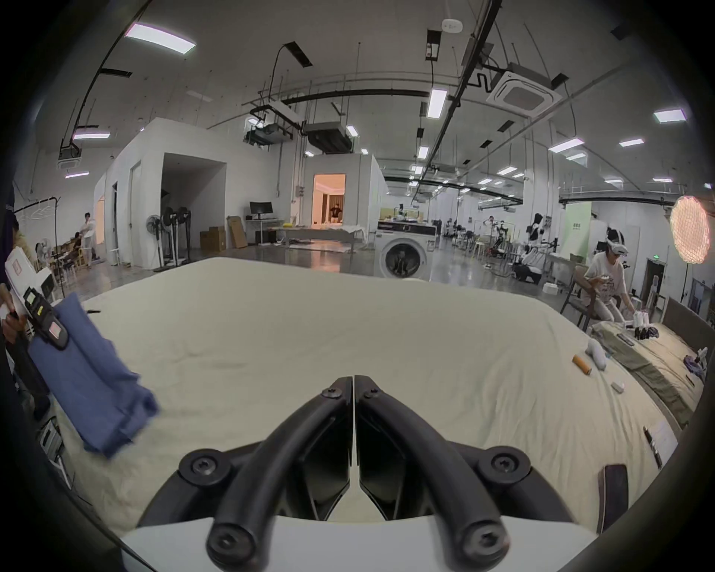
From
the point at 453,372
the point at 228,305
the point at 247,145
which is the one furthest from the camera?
the point at 247,145

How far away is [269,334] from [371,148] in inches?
374.70

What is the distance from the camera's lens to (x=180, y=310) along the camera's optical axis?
51.4 cm

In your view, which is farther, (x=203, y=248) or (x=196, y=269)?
(x=203, y=248)

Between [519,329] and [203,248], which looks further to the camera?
[203,248]

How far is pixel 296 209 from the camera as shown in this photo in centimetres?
665.3

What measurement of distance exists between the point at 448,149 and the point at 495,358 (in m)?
9.53

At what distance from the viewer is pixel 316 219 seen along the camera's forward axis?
7.37 m

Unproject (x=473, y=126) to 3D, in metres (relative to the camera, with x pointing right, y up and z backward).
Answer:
(4.394, 6.089, -5.759)

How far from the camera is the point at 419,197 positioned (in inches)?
285.31

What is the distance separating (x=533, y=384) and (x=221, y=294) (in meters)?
0.95

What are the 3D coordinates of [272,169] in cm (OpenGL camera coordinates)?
(-283.2, 384.8, -594.8)

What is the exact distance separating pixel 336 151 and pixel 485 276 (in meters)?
5.79

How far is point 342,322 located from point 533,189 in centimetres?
754.2

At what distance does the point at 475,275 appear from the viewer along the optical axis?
12.822 ft

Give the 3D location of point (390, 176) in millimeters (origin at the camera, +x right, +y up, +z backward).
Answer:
(1296, 4380, -7630)

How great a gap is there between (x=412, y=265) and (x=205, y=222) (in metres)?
5.67

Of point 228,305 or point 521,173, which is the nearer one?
point 228,305

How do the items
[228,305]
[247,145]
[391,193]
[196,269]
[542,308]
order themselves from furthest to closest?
[391,193]
[247,145]
[196,269]
[542,308]
[228,305]

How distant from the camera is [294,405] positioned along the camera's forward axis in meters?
0.28

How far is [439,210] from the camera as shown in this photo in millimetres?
7182

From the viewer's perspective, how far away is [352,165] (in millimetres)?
6271

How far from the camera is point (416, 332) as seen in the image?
519 mm
